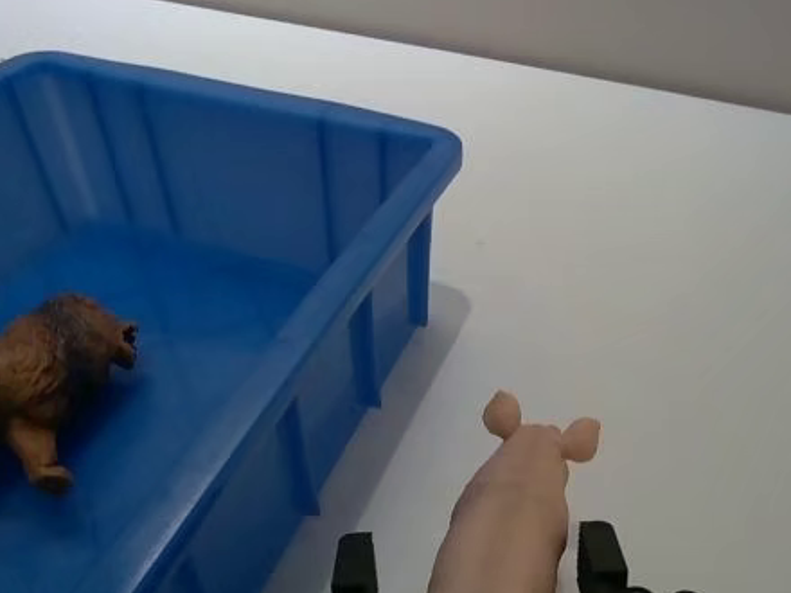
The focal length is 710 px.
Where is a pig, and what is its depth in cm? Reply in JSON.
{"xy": [507, 541], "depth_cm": 16.2}
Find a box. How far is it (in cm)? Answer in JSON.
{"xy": [301, 110], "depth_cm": 25.1}
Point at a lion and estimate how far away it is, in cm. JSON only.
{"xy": [13, 381], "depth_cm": 20.1}
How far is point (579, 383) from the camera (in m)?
0.267
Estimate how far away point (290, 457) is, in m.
0.186
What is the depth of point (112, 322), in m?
0.232
